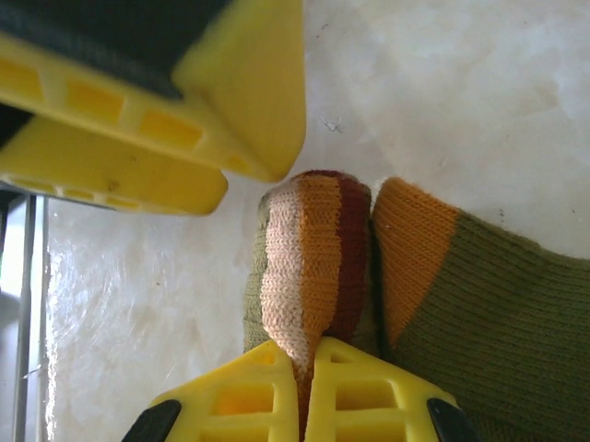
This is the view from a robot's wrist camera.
How far do you reckon pixel 417,138 is from the striped cuff seen at 309,250? about 0.072 metres
Give me the direct distance from pixel 525,375 to pixel 377,291. about 0.039 metres
Estimate the camera's range to the striped cuff seen at 309,250. about 0.084 metres
For the log: distance between pixel 298,315 and pixel 211,395? about 0.025 metres
